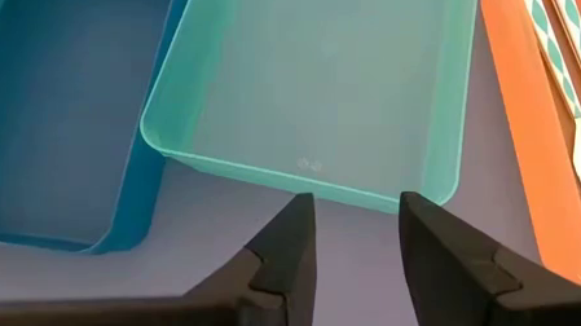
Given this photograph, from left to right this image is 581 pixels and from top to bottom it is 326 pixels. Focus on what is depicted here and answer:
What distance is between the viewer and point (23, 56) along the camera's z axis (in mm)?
350

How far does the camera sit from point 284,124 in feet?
1.039

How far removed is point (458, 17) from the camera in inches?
12.58

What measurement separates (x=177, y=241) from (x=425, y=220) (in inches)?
9.48

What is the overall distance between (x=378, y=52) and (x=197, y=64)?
14.1 centimetres

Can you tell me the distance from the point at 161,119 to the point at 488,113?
0.236m

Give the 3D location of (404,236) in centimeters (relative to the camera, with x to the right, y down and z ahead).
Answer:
(2.7, 1.7, 9.8)

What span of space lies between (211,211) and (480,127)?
0.208m

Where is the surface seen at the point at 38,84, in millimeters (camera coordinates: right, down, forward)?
(-199, -62, 341)

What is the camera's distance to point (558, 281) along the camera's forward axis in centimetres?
6.1

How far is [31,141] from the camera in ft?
1.075

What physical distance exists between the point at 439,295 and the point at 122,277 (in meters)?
0.263

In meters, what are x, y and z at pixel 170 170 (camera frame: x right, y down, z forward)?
(-0.088, 0.005, 0.314)

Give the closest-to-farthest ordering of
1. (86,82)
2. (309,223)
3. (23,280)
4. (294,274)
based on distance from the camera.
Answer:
(294,274) < (309,223) < (23,280) < (86,82)

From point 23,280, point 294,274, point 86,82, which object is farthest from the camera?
point 86,82

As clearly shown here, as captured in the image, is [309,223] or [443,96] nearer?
[309,223]

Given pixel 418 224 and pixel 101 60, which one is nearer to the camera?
pixel 418 224

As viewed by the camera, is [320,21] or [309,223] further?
[320,21]

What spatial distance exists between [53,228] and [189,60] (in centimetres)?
15.3

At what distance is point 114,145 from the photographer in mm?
322

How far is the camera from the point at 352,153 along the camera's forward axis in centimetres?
30.7

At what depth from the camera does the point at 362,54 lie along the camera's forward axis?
330 mm

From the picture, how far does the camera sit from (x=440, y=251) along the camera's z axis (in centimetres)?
7.7
